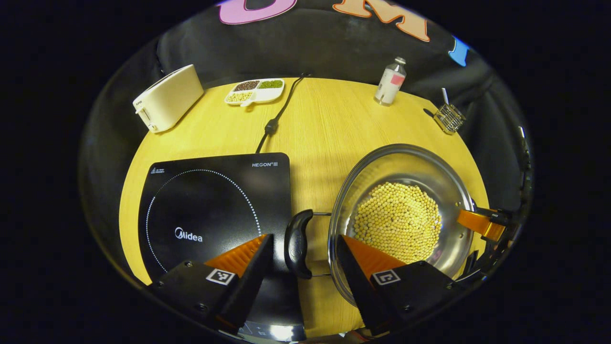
When the spot at pixel column 398, row 185 and the cooktop at column 210, row 205 are compared by camera distance, the farther is the spot at pixel column 398, row 185.
Seen from the camera, the bottle at column 390, row 81 lies at a depth of 28.9 cm.
The pot at column 405, row 210 has a depth from the camera of 20.9 cm.
The straight-line distance between the divided dish at column 254, row 91 and the bottle at column 390, row 81 is 37.0 cm.
The distance between the camera and the divided dish at column 254, row 91 comes out to 34.5 cm.
Of the spot at pixel column 265, row 108 and the spot at pixel column 226, row 226, the shallower in depth is the spot at pixel column 226, row 226.
By my estimate, the spot at pixel column 205, row 185 is 16.7 cm from the camera.
The range from the camera to the spot at pixel column 374, row 254 is 9.8 cm.
